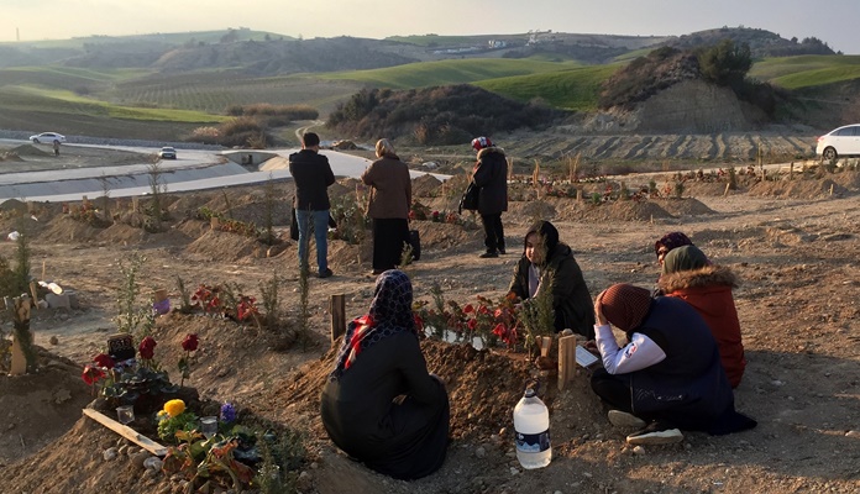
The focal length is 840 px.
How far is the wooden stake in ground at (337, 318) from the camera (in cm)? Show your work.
Endpoints: (337, 293), (338, 339)
Actual span ≈ 34.7 cm
Span in the image = √((338 − 337)² + (339 − 293)²) = 46 px
Distance = focal length × actual span / span in the image = 840 × 34.7 / 46 = 633.7 cm
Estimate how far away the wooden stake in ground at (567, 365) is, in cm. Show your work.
Endpoints: (565, 334), (564, 389)
Actual span ≈ 32.7 cm
Span in the image = √((565 − 564)² + (389 − 334)²) = 55 px
Distance = focal length × actual span / span in the image = 840 × 32.7 / 55 = 499.4 cm
